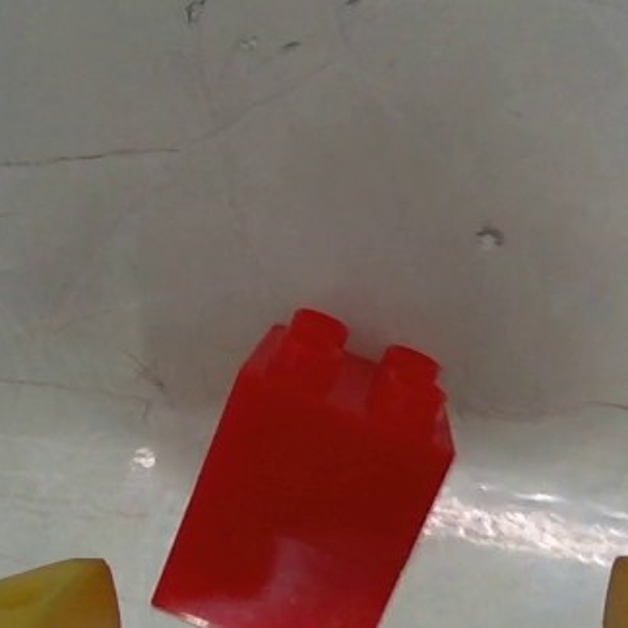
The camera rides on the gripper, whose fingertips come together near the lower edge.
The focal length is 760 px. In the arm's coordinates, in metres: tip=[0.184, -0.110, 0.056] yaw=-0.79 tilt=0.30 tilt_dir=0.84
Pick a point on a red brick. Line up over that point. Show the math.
Red brick: pixel (307, 495)
Spot straight below the gripper: (360, 554)
Gap right in the picture: about -0.007 m
Gap up in the picture: about 0.008 m
Picture right, in the arm's axes = (cos(yaw), sin(yaw)) = (cos(-0.79), sin(-0.79)) = (0.704, -0.710)
Picture up, in the arm's axes = (-sin(yaw), cos(yaw)) = (0.710, 0.704)
Move = gap right * picture right + gap up * picture up = -0.007 * (0.704, -0.710) + 0.008 * (0.710, 0.704) = (0.001, 0.011) m
Goal = tip + move = (0.184, -0.110) + (0.001, 0.011) = (0.185, -0.099) m
Length of the move = sqrt(0.001^2 + 0.011^2) = 0.011 m
Lined up to begin with (within 0.02 m)? 0.011 < 0.02, so yes
